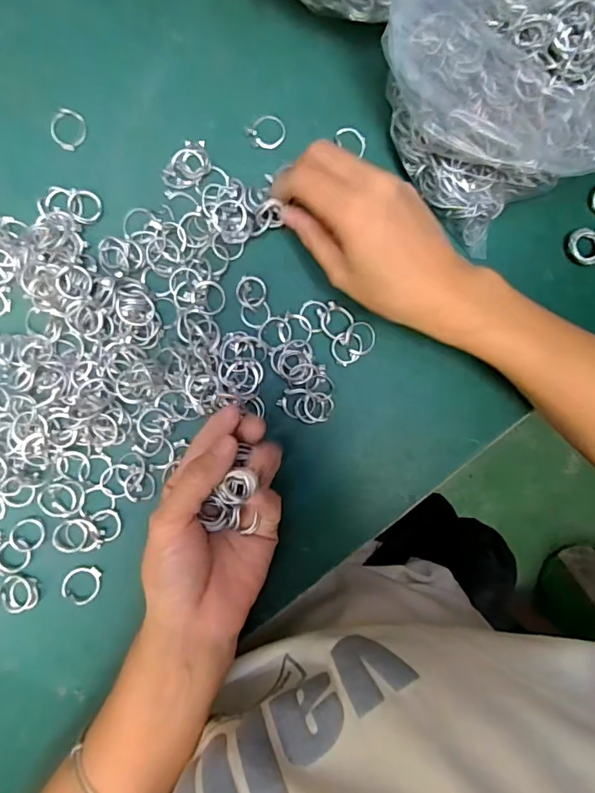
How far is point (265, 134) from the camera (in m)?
0.321
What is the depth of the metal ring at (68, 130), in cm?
31.2
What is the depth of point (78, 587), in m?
0.312
